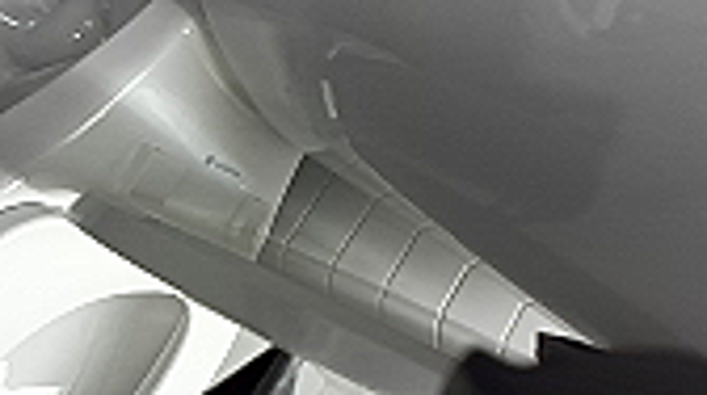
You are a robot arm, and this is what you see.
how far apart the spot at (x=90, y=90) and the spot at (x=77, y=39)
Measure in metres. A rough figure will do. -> 0.24 metres
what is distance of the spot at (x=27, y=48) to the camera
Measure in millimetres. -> 413 millimetres
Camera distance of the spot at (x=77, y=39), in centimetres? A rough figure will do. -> 41 centimetres
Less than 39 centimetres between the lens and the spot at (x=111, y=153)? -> Yes
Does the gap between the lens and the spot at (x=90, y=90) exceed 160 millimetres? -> Yes
